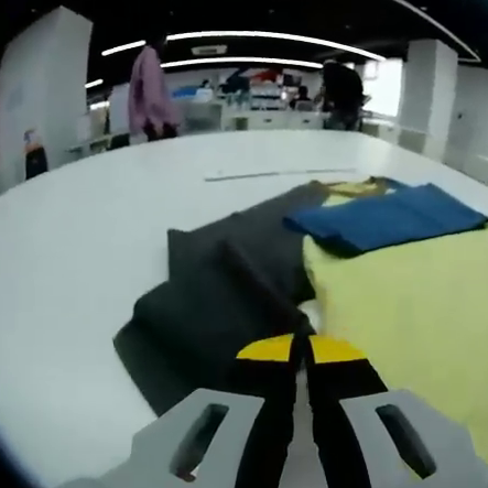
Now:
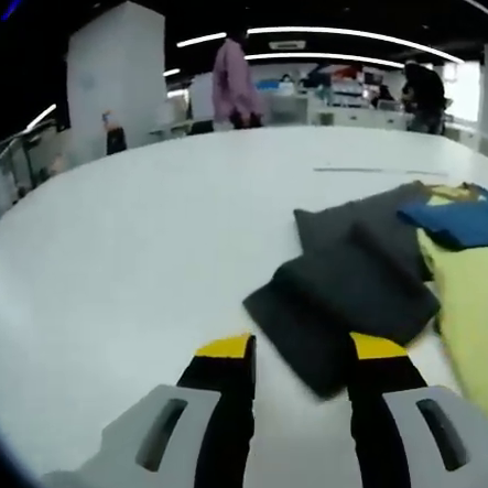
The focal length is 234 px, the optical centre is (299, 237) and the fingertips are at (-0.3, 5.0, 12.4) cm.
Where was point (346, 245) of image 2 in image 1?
[208, 267]
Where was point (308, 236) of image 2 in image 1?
[178, 258]
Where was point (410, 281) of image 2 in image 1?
[274, 304]
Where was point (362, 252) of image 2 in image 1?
[224, 274]
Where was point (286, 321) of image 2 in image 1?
[153, 360]
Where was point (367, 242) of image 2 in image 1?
[232, 262]
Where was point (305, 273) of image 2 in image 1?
[161, 306]
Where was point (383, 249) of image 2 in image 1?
[249, 268]
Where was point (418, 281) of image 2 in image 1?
[283, 305]
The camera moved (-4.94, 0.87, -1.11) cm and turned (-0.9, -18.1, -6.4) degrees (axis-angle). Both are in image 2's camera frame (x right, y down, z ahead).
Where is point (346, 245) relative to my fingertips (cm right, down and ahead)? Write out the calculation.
In image 1: (208, 267)
Lens distortion: too large to triangulate
Depth ≈ 17.4 cm
Right of the camera = (x - centre x) × depth / focal length = (346 - 299) × 17.4 / 234 = 3.5 cm
Down from the camera = (y - centre y) × depth / focal length = (245 - 237) × 17.4 / 234 = 0.6 cm
From the fingertips = (right, down, depth) - fingertips = (3.5, 0.6, 17.4) - (-0.3, 5.0, 12.4) = (3.8, -4.4, 5.0) cm
Between the fingers? no
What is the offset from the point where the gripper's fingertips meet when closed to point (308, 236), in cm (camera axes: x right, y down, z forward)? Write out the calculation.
In image 1: (178, 258)
Lens distortion: too large to triangulate
Depth ≈ 20.4 cm
Right of the camera = (x - centre x) × depth / focal length = (308 - 299) × 20.4 / 234 = 0.8 cm
Down from the camera = (y - centre y) × depth / focal length = (236 - 237) × 20.4 / 234 = -0.1 cm
From the fingertips = (right, down, depth) - fingertips = (0.8, -0.1, 20.4) - (-0.3, 5.0, 12.4) = (1.1, -5.1, 8.0) cm
Between the fingers? no
